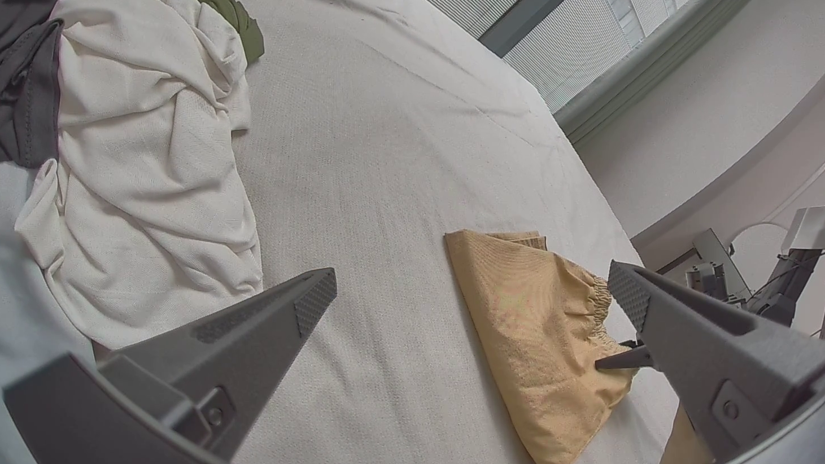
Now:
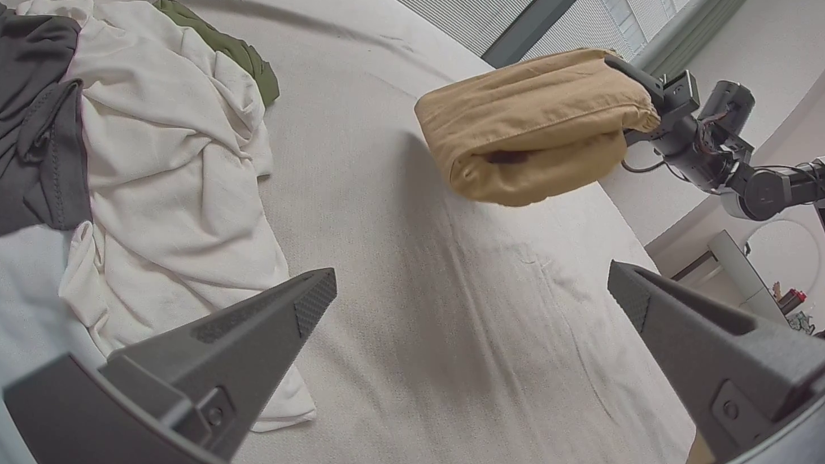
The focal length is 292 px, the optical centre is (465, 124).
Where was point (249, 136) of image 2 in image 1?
[227, 88]
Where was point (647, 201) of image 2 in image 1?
[635, 193]
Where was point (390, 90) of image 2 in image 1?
[381, 60]
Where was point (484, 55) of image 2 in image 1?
[480, 37]
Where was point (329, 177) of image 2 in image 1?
[309, 138]
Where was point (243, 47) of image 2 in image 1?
[230, 1]
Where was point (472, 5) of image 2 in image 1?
out of view
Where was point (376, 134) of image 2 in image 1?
[362, 101]
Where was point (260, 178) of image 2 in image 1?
[236, 132]
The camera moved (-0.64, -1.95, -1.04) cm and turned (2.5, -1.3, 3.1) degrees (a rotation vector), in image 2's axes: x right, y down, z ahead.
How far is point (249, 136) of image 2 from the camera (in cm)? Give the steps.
In image 1: (227, 88)
Lens distortion: too large to triangulate
Estimated depth ≈ 20.4 cm
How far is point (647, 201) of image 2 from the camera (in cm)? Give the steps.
In image 1: (635, 193)
Lens distortion: too large to triangulate
Estimated depth ≈ 169.3 cm
